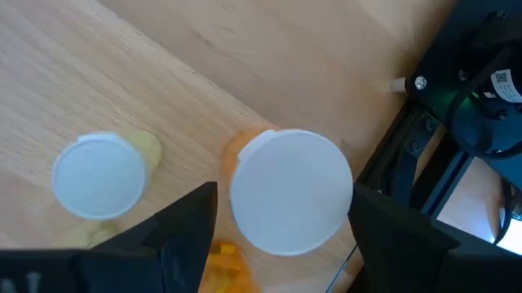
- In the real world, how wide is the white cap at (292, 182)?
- 4.4 centimetres.
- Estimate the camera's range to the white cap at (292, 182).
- 9.2 centimetres.
